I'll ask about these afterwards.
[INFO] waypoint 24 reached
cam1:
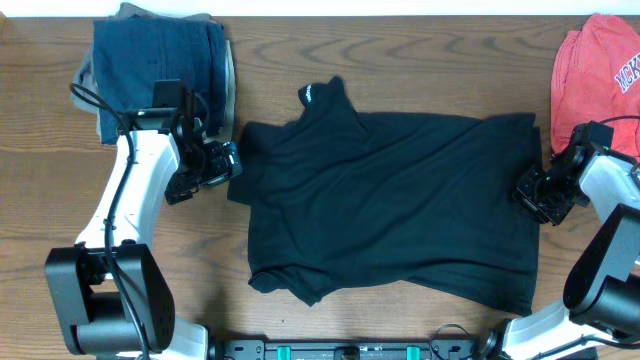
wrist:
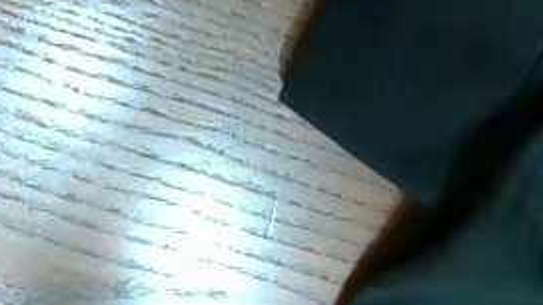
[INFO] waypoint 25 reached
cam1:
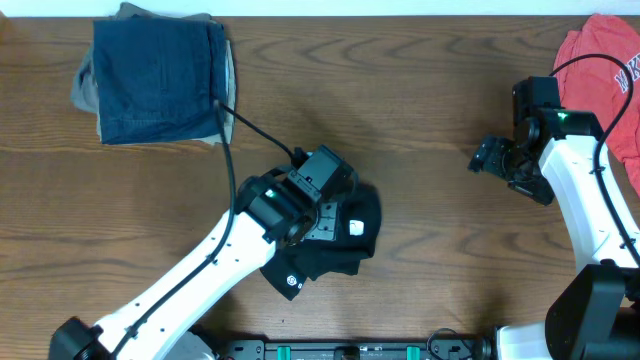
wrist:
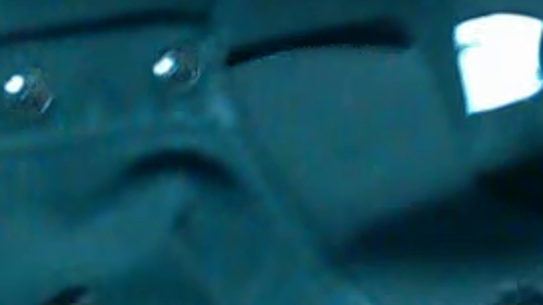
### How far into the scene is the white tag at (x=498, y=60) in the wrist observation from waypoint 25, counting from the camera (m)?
The camera sees the white tag at (x=498, y=60) in the wrist observation from waypoint 25 at a depth of 0.212 metres.

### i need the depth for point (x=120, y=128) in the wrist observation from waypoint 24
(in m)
The camera depth at point (x=120, y=128) in the wrist observation from waypoint 24 is 0.181 metres.

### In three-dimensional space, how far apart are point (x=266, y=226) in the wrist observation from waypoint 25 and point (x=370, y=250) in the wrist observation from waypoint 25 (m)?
Measured point to point, point (x=266, y=226) in the wrist observation from waypoint 25 and point (x=370, y=250) in the wrist observation from waypoint 25 are 0.035 metres apart.

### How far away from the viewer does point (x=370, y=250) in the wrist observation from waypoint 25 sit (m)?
Along the camera's viewing axis, point (x=370, y=250) in the wrist observation from waypoint 25 is 0.210 metres out.

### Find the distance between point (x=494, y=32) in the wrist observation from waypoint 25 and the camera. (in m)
The camera sees point (x=494, y=32) in the wrist observation from waypoint 25 at a depth of 0.209 metres.

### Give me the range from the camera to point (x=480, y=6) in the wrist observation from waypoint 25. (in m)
Point (x=480, y=6) in the wrist observation from waypoint 25 is at a depth of 0.206 metres.

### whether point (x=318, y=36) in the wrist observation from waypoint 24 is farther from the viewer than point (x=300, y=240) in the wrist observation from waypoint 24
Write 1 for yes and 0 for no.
0

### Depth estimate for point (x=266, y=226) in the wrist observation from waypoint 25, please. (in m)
The estimated depth of point (x=266, y=226) in the wrist observation from waypoint 25 from the camera is 0.202 metres.

